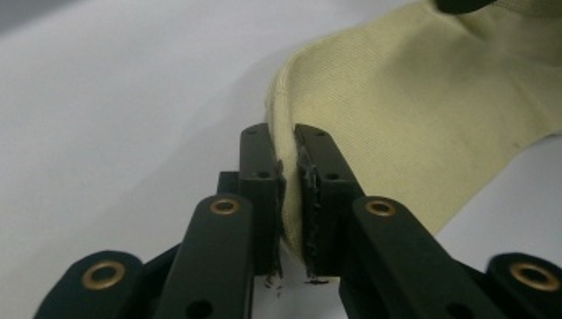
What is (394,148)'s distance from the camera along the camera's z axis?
0.415 feet

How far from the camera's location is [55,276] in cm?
9.2

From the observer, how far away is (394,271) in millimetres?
57

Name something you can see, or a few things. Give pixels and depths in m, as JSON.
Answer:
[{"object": "sock", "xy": [434, 115], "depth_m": 0.139}]

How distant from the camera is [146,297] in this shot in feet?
0.192

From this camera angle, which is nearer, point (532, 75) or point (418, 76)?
point (418, 76)

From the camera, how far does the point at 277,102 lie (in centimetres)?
10.8

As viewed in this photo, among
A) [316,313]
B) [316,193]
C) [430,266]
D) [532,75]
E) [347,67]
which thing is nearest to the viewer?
[430,266]

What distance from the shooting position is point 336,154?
0.091 m

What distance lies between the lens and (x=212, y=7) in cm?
14.3

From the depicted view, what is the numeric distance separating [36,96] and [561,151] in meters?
0.213

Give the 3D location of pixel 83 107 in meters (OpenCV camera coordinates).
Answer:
(-0.066, -0.017, 0.113)

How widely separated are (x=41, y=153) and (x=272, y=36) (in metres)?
0.095

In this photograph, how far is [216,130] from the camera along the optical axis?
12.2 cm

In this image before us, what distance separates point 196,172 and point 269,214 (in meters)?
0.045

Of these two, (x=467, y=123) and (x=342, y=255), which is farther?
(x=467, y=123)

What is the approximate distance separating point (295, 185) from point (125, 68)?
7.7 centimetres

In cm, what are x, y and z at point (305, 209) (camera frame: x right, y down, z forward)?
(0.6, 1.2, 8.7)
